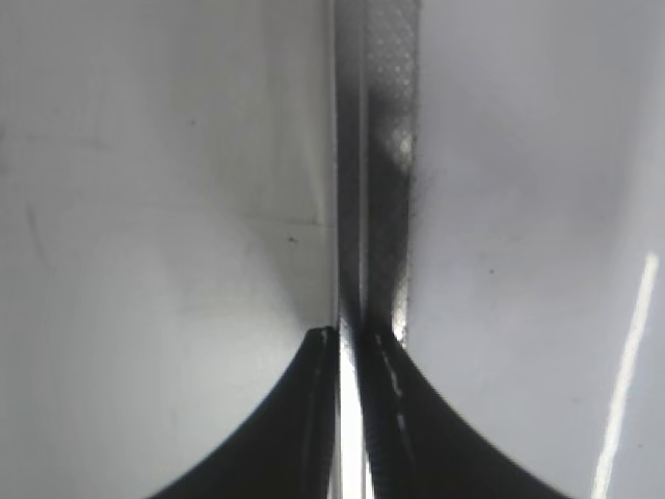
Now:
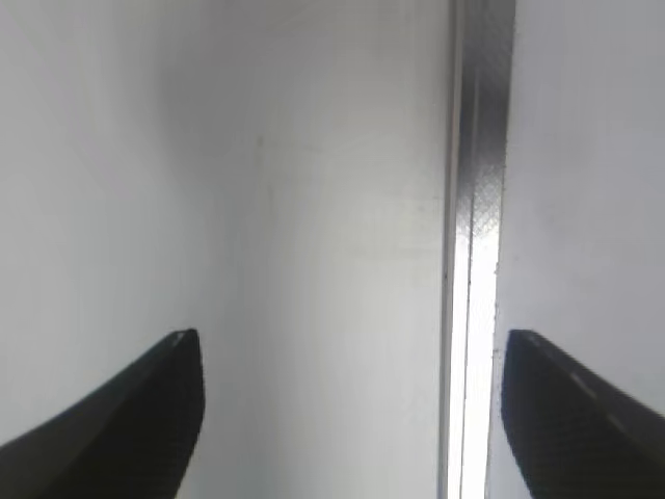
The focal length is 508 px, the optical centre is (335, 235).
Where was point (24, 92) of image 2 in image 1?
out of view
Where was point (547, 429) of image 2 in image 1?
on the gripper
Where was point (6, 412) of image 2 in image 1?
out of view
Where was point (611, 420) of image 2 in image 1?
on the gripper
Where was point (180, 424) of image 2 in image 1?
on the gripper
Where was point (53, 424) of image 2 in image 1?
on the gripper
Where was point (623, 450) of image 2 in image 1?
on the gripper
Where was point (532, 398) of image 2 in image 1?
on the gripper
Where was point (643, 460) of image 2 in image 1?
on the gripper
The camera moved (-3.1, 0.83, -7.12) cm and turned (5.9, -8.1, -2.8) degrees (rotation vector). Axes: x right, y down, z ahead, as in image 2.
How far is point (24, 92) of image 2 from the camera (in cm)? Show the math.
Match in image 1: out of view, so can't triangulate
Depth by eye ≈ 19.3 cm
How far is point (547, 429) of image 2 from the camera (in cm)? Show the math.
Match in image 1: it moves with the camera, so can't triangulate
Depth by eye ≈ 9.5 cm
